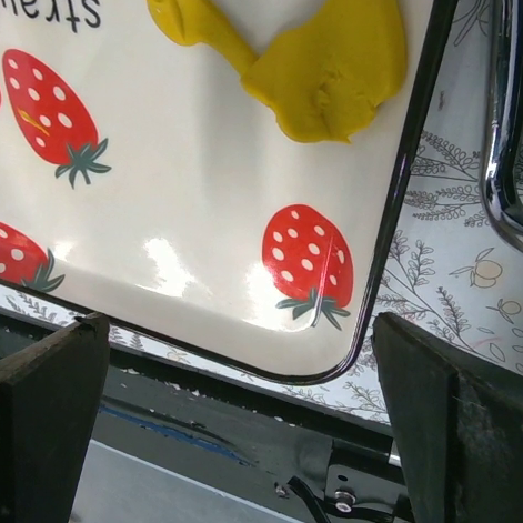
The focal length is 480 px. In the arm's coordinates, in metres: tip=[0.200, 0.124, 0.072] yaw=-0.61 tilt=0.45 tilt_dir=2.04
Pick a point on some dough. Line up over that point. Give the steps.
Dough: at (322, 57)
Going straight down, the gripper lands at: (305, 214)
Error right in the picture ≈ 0.003 m
Error up in the picture ≈ 0.063 m
Picture right, in the arm's axes = (cos(yaw), sin(yaw)) = (cos(-0.61), sin(-0.61)) = (0.820, -0.573)
Picture up, in the arm's axes = (-sin(yaw), cos(yaw)) = (0.573, 0.820)
Move = error right * picture right + error up * picture up = 0.003 * (0.820, -0.573) + 0.063 * (0.573, 0.820) = (0.039, 0.050) m
Goal = tip + move = (0.200, 0.124) + (0.039, 0.050) = (0.239, 0.174) m
Length of the move = sqrt(0.039^2 + 0.050^2) = 0.063 m
Already lined up (within 0.02 m)? 0.063 >= 0.02, so no
